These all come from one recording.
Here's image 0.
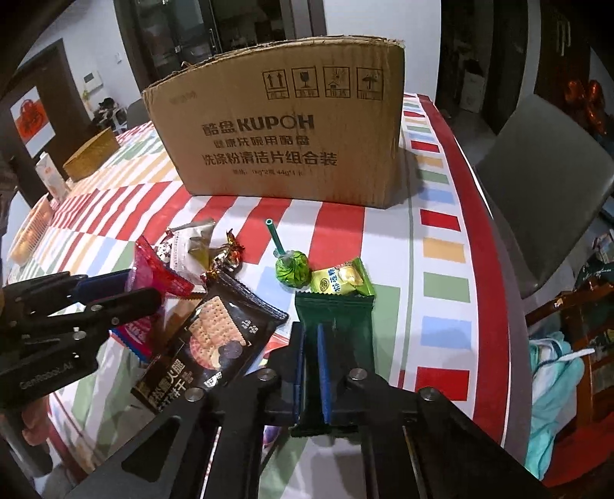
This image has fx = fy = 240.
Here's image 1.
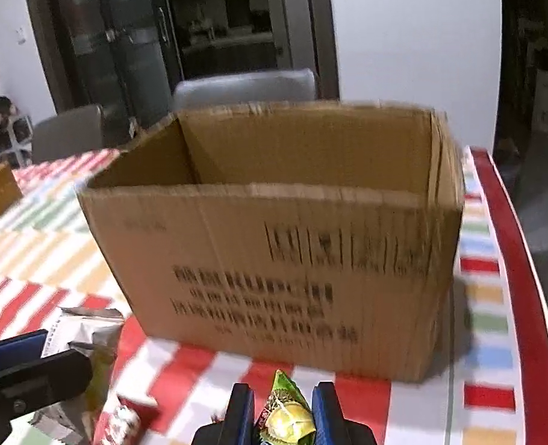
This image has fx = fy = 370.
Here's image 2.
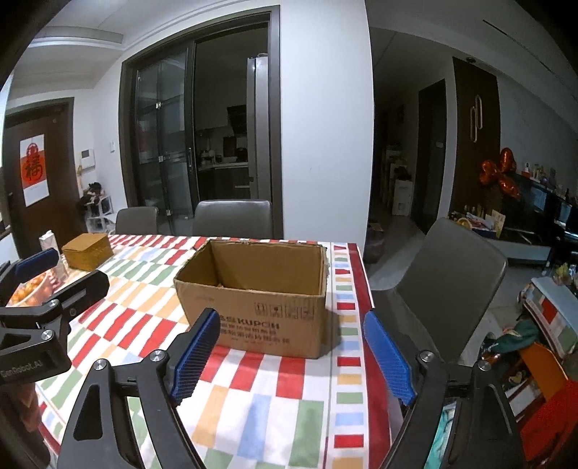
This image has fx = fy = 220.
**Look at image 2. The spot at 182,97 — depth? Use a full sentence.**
The spot at 182,97 appears at a camera distance of 131.4 cm.

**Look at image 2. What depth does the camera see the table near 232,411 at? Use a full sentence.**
The table near 232,411 appears at a camera distance of 25.3 cm.

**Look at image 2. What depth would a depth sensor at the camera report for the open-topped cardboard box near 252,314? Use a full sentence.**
The distance between the lens and the open-topped cardboard box near 252,314 is 30.4 cm.

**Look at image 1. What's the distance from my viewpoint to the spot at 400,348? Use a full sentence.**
Measured from the camera, the spot at 400,348 is 20.5 cm away.

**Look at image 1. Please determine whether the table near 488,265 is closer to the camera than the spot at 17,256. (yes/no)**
Yes

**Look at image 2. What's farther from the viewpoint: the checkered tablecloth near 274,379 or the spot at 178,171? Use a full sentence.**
Depth comparison of the checkered tablecloth near 274,379 and the spot at 178,171: the farther is the spot at 178,171.

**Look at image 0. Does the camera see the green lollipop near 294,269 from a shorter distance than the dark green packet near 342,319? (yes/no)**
No

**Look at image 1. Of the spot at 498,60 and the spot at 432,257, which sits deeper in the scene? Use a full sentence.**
When the spot at 498,60 and the spot at 432,257 are compared by camera distance, the farther is the spot at 498,60.

